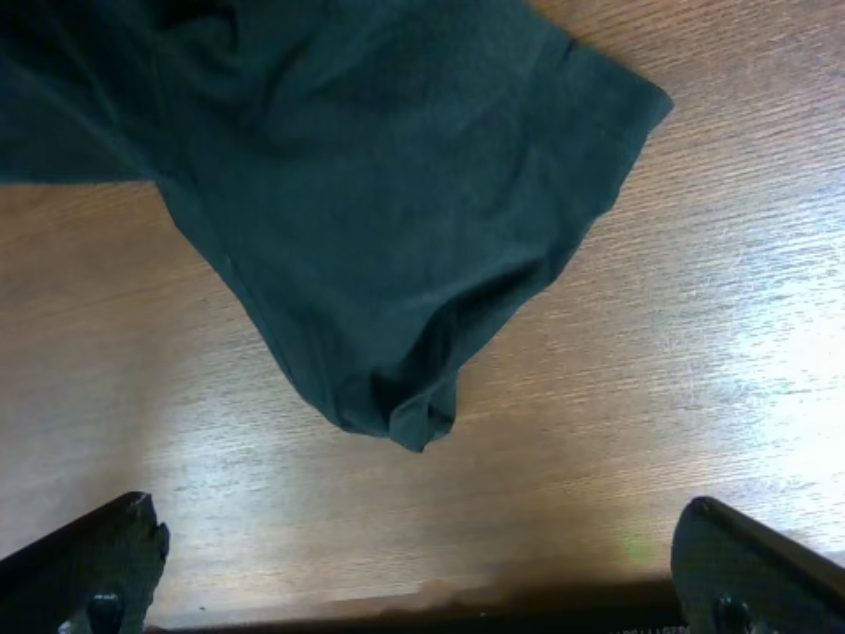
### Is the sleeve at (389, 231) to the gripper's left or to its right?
Left.

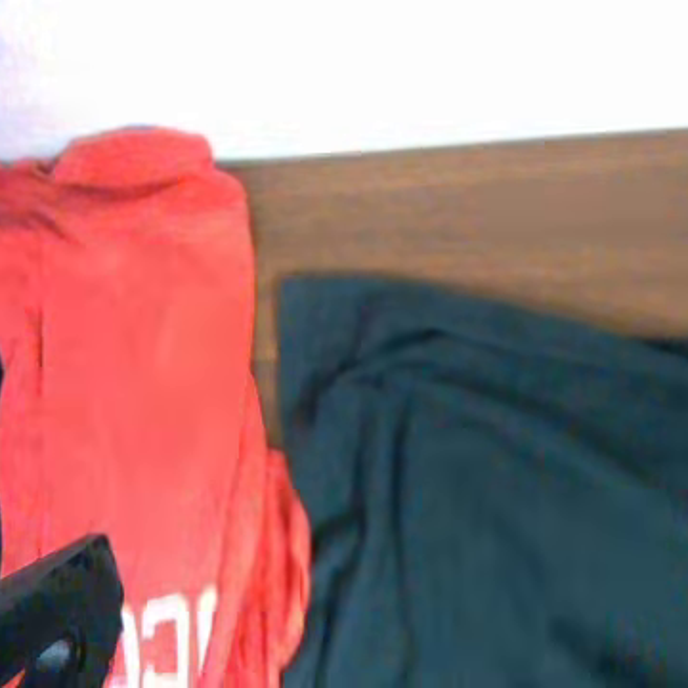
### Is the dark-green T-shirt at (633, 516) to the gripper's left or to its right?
Right.

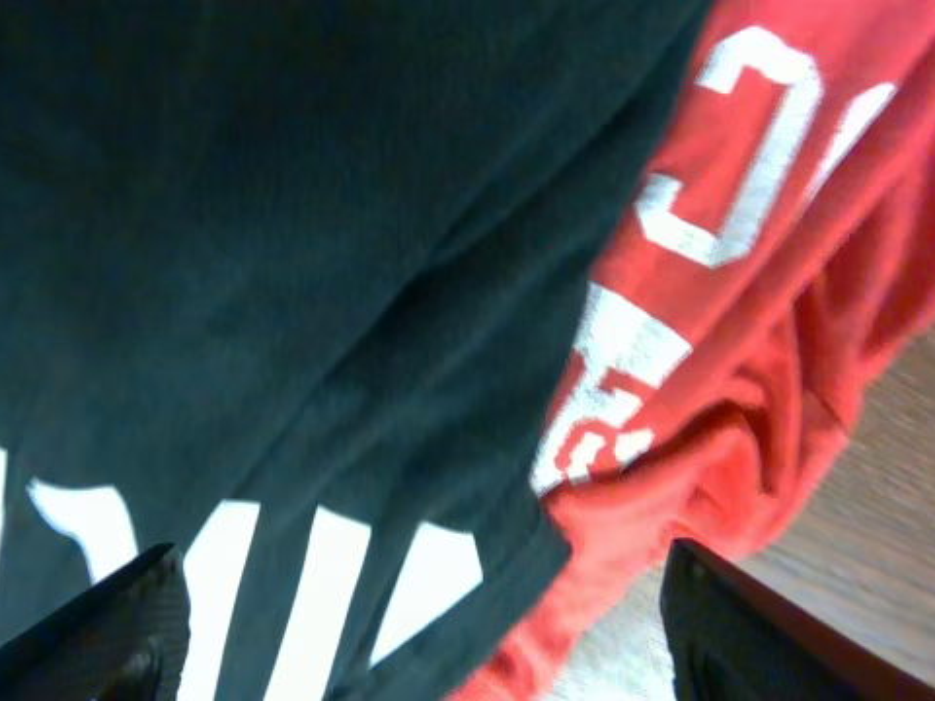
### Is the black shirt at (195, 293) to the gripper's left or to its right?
Left.

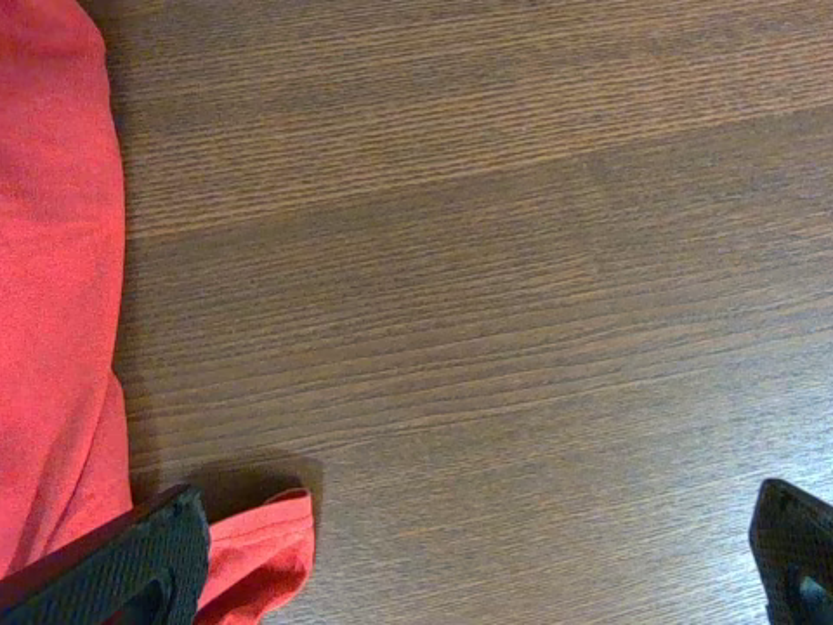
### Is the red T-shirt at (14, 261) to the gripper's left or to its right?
Left.

